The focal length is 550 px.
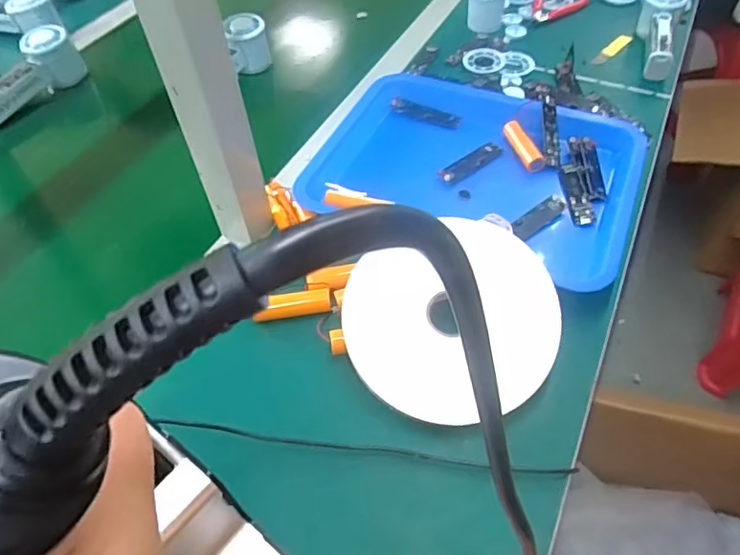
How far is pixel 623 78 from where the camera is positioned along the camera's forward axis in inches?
28.59

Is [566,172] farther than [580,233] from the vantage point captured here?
Yes

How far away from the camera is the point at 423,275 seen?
47.8cm

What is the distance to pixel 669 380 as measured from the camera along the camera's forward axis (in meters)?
1.704

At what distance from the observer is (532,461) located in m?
0.421

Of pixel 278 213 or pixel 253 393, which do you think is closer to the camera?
pixel 253 393

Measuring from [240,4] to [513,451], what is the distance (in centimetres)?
94.8

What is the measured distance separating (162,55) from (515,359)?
0.359 meters

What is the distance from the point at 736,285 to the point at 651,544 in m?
0.645

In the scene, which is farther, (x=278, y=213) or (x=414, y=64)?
(x=414, y=64)

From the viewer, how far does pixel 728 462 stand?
96.0cm

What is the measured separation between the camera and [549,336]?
45.2 centimetres

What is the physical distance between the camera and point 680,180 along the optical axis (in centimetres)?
150.3

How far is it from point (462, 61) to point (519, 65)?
78 millimetres

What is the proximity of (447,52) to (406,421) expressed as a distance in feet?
1.805

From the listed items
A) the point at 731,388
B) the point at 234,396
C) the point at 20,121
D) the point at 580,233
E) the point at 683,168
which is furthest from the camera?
the point at 683,168

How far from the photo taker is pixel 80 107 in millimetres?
814

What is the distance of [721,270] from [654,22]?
0.845 metres

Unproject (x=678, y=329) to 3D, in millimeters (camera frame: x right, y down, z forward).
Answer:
(935, 158, 1628)

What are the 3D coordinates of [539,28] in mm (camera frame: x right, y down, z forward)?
(252, -370, 808)

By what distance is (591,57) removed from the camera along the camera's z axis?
2.484 feet

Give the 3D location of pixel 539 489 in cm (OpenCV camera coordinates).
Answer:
(12.7, 15.9, 40.8)

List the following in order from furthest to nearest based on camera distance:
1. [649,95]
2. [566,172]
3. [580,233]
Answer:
[649,95]
[566,172]
[580,233]
